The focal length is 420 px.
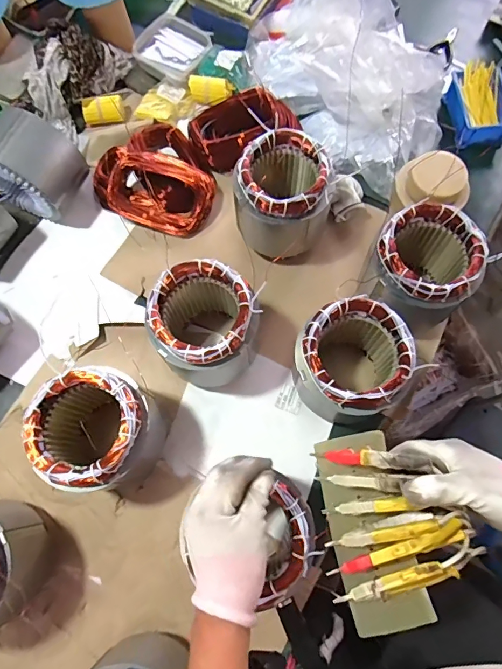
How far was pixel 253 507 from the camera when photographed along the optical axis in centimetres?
39.8

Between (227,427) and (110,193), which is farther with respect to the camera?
(110,193)

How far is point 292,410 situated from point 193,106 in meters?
0.659

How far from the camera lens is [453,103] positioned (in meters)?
0.846

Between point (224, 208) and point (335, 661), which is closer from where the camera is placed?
point (335, 661)

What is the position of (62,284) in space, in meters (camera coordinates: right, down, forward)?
(-0.337, -0.090, 0.747)

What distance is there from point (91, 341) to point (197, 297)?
194 mm

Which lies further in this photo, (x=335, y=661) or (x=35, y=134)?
(x=35, y=134)

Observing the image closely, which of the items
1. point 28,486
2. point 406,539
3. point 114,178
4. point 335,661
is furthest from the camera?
point 114,178

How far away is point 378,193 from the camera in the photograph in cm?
78.7

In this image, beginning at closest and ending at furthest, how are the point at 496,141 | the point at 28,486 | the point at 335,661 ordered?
1. the point at 335,661
2. the point at 28,486
3. the point at 496,141

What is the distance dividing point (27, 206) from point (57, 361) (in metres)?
0.296

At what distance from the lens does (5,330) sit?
2.329ft

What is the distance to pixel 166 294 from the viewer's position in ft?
1.913

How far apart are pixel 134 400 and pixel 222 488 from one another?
0.193 metres

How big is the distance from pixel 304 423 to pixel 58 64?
32.33 inches

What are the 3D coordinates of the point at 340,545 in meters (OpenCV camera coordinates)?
(0.088, 0.207, 0.410)

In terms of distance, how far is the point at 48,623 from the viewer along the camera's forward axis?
588 mm

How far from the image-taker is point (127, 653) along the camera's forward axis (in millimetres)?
524

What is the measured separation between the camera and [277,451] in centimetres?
66.0

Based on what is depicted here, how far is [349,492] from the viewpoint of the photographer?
0.428 m

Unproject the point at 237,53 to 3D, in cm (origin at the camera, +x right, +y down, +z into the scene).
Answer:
(-2.8, -58.7, 87.1)

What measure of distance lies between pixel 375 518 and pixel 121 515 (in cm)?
39.2
